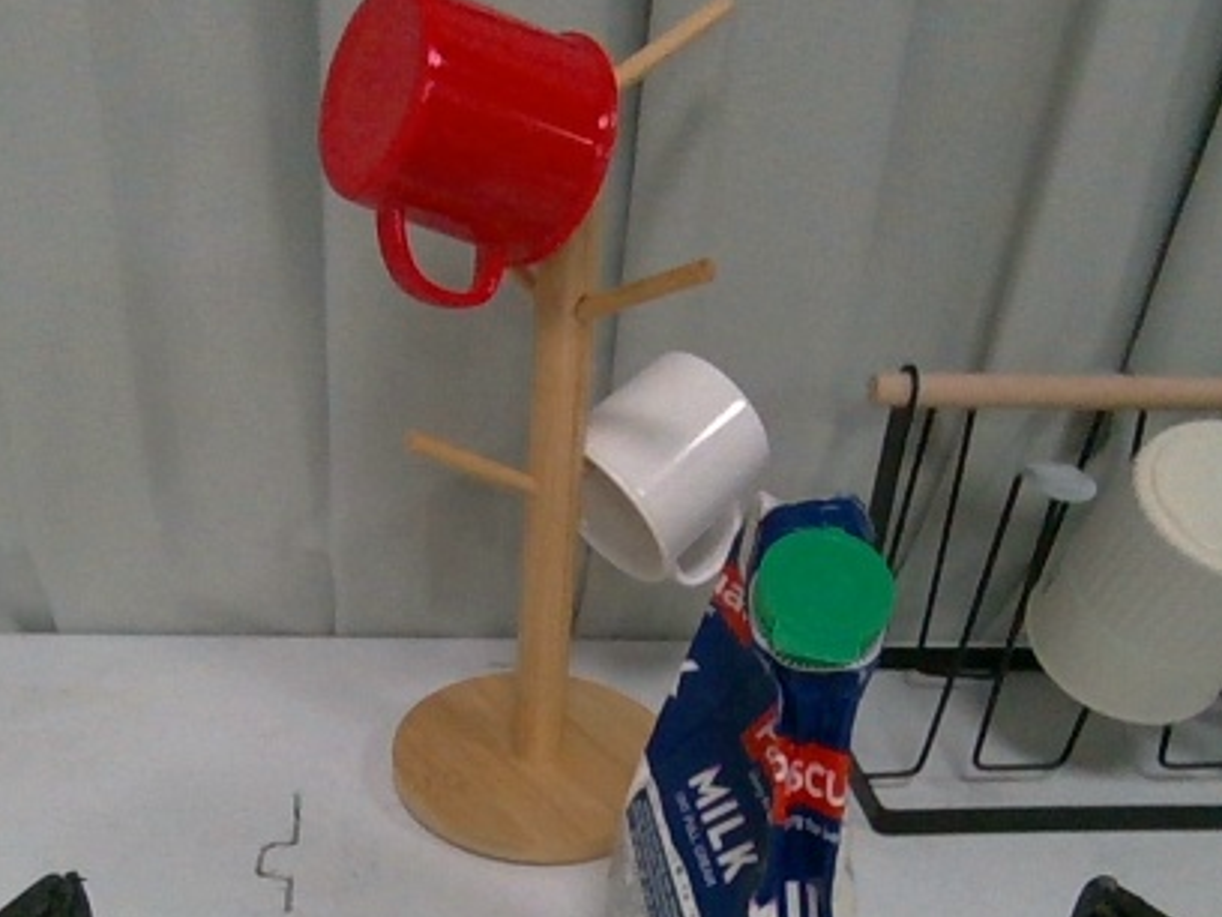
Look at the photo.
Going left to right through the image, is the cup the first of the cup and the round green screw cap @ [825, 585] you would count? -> Yes
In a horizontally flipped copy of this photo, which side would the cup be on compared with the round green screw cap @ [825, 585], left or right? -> Right
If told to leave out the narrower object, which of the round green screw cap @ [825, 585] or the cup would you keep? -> The cup
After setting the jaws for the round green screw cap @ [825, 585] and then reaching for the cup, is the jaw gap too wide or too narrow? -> Too narrow
